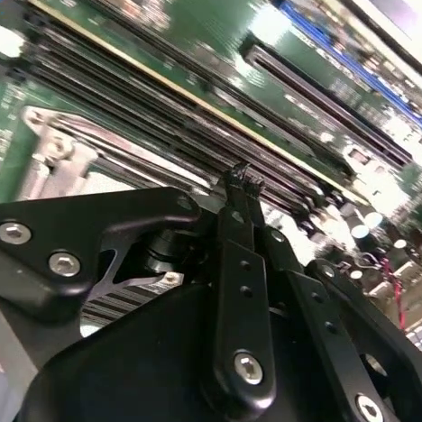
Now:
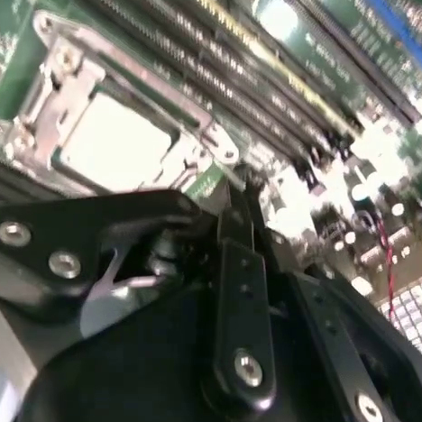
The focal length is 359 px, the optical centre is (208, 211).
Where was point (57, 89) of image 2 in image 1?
[52, 172]
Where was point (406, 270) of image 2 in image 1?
[417, 303]
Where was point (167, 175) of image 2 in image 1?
hidden
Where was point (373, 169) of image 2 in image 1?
[371, 209]
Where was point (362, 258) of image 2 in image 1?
[371, 292]
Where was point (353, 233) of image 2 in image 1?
[358, 272]
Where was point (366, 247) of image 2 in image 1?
[373, 279]
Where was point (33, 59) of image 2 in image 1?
[27, 148]
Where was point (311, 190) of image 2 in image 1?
[311, 238]
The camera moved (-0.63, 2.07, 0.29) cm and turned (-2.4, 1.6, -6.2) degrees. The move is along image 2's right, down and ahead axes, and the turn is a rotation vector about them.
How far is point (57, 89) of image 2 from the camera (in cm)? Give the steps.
Same point in image 1: (52, 172)
Lens distortion: small
Without the rotation = (52, 172) rotated by (2.4, -1.6, 6.2) degrees = (45, 139)
Parallax in y = 139 - 89 = 50 px
Pixels from centre = 139 - 211 = -72 px
Depth = (focal length * move down - pixels from centre * move ahead) / parallax = (359 * 2.07 - (-72) * 0.29) / 50 = (743.13 - (-20.88)) / 50 = 764.01 / 50 = 15.3 cm
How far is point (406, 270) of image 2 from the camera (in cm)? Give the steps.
Same point in image 1: (417, 303)
Lens distortion: small
Without the rotation = (417, 303) rotated by (2.4, -1.6, 6.2) degrees = (392, 307)
Parallax in y = 307 - 270 = 37 px
Pixels from centre = 307 - 211 = 96 px
Depth = (focal length * move down - pixels from centre * move ahead) / parallax = (359 * 2.07 - 96 * 0.29) / 37 = (743.13 - 27.84) / 37 = 715.29 / 37 = 19.3 cm
